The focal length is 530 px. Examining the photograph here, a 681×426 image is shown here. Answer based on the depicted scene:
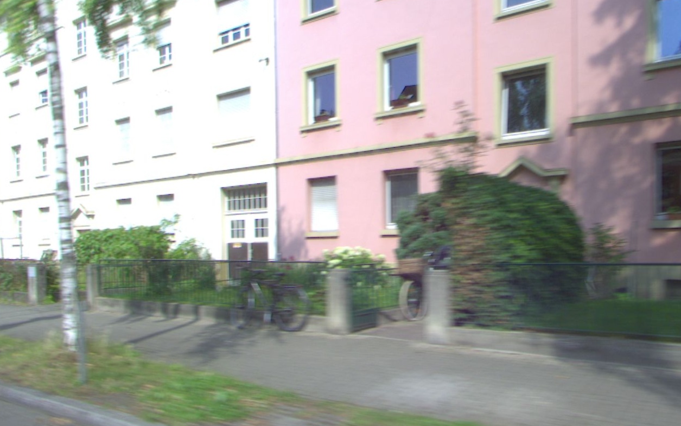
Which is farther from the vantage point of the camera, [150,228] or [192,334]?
[150,228]

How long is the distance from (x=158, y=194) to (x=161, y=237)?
10.7ft

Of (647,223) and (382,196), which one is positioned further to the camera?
(382,196)

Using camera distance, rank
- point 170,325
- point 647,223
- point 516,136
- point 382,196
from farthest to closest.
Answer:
point 382,196 → point 516,136 → point 647,223 → point 170,325

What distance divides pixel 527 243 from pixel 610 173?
5502 mm

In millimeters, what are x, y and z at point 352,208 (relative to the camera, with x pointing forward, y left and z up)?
(15776, -398, 109)

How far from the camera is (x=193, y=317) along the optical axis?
10574 mm

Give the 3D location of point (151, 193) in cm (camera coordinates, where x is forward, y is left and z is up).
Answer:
(2206, 750, 71)

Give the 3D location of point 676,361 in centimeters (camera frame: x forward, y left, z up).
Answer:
(541, -364, -153)

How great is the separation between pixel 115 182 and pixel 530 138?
58.0 ft

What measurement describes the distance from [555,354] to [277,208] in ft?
41.2

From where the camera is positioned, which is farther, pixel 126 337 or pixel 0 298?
pixel 0 298

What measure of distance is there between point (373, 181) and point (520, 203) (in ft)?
26.1

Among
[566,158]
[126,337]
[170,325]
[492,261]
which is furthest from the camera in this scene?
[566,158]

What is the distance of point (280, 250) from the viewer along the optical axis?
17557 mm

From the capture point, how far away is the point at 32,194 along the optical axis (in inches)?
1114

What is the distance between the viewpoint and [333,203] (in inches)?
651

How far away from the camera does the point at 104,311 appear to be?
12.5 m

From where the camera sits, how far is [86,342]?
6.59m

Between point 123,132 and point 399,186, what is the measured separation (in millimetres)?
13785

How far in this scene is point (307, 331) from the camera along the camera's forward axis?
28.6 feet

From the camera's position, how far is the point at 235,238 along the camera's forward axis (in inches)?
761

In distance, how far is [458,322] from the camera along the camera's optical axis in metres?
7.15
